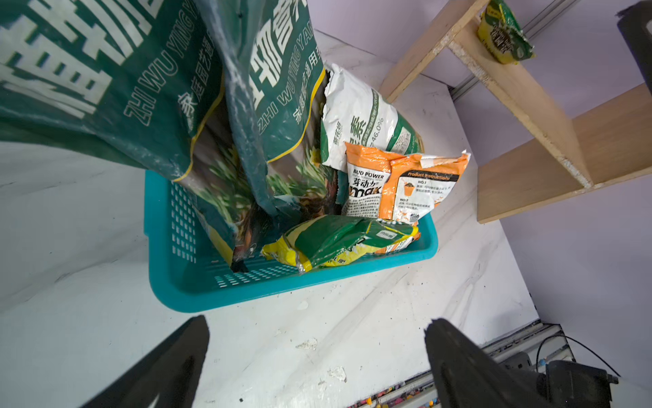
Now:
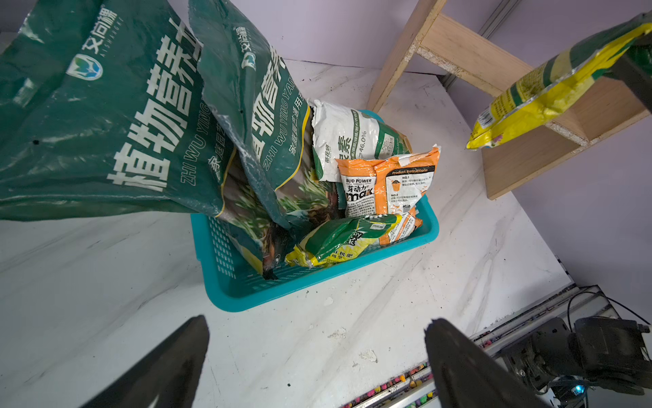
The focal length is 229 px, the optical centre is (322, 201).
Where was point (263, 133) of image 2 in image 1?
[264, 79]
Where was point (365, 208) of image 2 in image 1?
[368, 208]
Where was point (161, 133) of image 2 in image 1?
[101, 26]
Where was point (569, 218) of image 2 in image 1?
[549, 256]
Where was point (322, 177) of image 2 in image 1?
[326, 161]
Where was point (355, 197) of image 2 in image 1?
[359, 193]
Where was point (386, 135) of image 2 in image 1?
[403, 129]
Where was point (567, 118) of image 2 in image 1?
[577, 157]
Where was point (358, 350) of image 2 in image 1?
[327, 365]
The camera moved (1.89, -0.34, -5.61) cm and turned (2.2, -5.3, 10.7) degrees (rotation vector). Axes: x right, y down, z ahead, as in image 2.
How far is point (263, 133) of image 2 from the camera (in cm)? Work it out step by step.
Match in image 1: (264, 79)
Lens distortion: small, but non-square pixels can throw off triangulation
Depth ≈ 21.4 cm
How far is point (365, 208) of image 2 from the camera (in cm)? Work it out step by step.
Match in image 1: (368, 208)
Lens distortion: small
Without the rotation = (368, 208) rotated by (-2.2, 5.3, -10.7) degrees = (392, 206)
Shift in x = 392 − 365 = 27 px
Pixels from centre = 392 − 322 = 70 px
Depth = (focal length × move right − pixels from centre × move ahead) / shift = (229 × 1.89 − 70 × (-5.61)) / 27 = (432.81 − (-392.7)) / 27 = 825.51 / 27 = 30.6 cm
